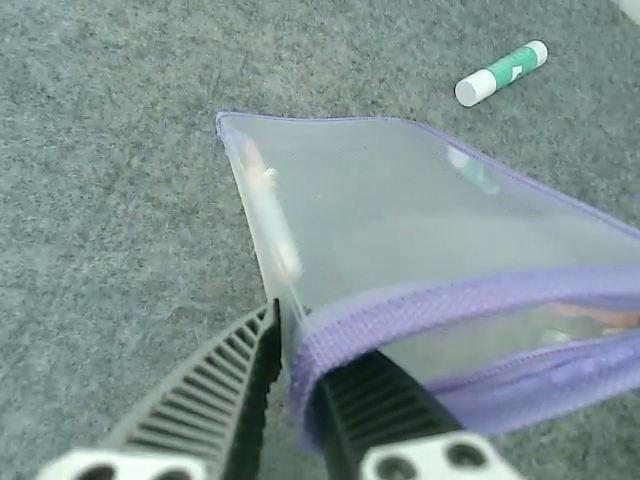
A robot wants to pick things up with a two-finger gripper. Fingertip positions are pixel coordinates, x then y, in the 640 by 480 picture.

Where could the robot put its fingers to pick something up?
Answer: [[487, 51], [513, 97]]

